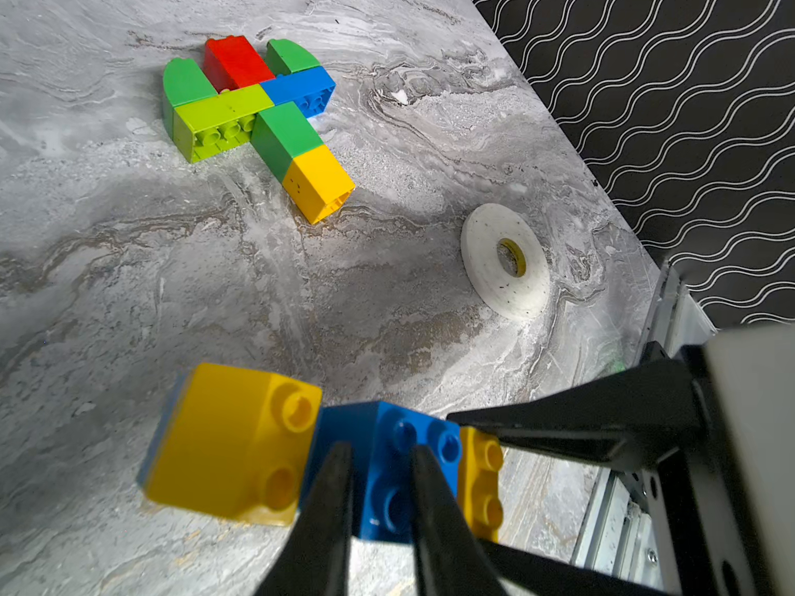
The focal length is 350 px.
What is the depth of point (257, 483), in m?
0.087
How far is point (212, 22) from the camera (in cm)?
29.0
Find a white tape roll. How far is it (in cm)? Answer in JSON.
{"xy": [506, 260], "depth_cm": 36.9}
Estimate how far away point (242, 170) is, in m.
0.257
